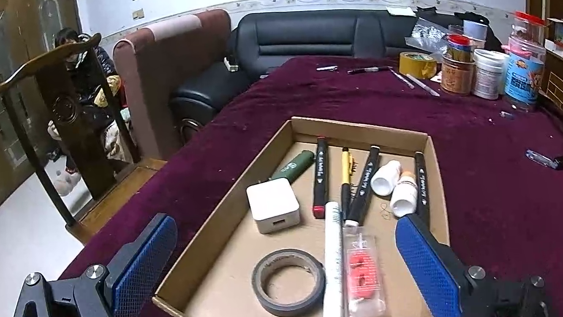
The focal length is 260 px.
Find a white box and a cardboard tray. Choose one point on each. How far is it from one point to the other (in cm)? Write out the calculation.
White box: pixel (273, 204), depth: about 24.4 cm
Cardboard tray: pixel (208, 292), depth: about 18.8 cm
Difference in the image plane: about 8.8 cm
Depth difference = 24.4 - 18.8 = 5.6 cm
Straight-line distance = sqrt(difference in the image plane^2 + depth difference^2) = sqrt(8.8^2 + 5.6^2) = 10.4 cm
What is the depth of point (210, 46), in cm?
158.8
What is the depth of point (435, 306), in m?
0.06
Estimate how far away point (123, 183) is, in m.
0.75
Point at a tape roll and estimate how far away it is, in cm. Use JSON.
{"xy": [273, 261], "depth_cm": 19.8}
